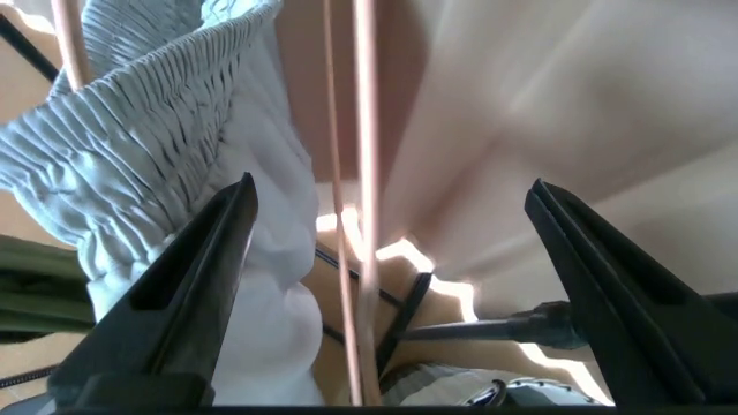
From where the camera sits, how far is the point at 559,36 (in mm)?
318

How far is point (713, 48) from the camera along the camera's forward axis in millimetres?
263

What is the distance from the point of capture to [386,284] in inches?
42.06

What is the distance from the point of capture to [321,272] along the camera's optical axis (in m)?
1.02

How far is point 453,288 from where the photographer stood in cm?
107.5

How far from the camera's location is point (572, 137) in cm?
40.1

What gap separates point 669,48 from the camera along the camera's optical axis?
0.913ft

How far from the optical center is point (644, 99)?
321 mm

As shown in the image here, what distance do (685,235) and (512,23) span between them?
33.0 centimetres

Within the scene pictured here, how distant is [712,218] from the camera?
39.4cm

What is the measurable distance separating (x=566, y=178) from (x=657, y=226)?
119mm

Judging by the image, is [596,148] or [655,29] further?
[596,148]

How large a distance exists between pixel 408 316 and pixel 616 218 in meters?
0.67

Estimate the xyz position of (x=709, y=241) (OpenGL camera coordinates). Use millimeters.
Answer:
(393, -38, -425)

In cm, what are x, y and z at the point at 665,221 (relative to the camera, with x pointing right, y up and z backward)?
(34.6, -1.6, -42.9)

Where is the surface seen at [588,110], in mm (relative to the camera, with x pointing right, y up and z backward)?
(216, 95, -362)

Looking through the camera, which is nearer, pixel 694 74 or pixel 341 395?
pixel 694 74

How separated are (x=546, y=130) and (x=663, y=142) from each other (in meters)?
0.11

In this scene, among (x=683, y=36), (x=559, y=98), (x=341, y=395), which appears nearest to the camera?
(x=683, y=36)

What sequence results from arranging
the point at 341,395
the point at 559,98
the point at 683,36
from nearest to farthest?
1. the point at 683,36
2. the point at 559,98
3. the point at 341,395

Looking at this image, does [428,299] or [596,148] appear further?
[428,299]

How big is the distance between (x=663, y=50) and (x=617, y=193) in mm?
193

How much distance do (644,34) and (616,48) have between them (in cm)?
2.2
